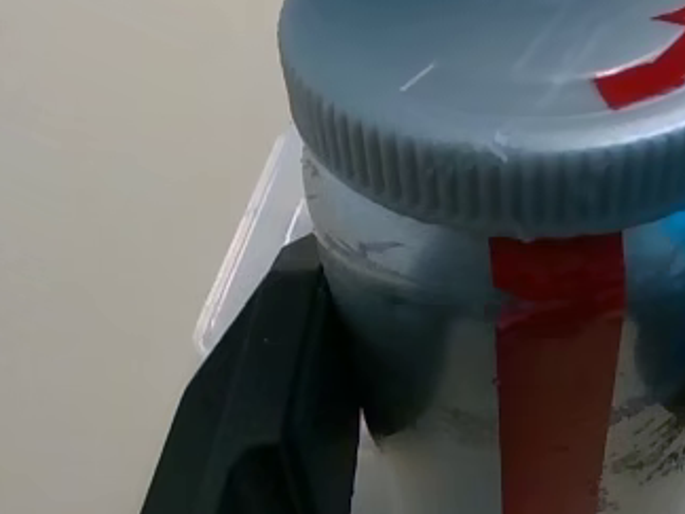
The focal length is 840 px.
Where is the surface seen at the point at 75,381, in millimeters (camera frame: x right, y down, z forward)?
(-84, 40, 287)

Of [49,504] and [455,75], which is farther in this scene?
[49,504]

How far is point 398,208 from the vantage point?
0.077m

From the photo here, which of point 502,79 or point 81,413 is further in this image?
point 81,413

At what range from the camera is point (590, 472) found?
99 mm

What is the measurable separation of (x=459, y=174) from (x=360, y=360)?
39 mm

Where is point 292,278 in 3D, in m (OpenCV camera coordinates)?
(-0.006, 0.002, 0.106)

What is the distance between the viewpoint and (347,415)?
10.8 cm

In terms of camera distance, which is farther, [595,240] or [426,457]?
[426,457]

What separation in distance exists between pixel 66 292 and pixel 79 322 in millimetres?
16

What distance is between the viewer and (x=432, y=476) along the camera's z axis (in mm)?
107

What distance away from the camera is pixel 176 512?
0.258 ft

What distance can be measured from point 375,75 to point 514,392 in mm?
37

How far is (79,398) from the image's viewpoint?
282 mm

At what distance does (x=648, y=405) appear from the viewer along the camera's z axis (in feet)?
0.304

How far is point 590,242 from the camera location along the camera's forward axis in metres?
0.074

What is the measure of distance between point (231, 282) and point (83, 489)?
7.9cm
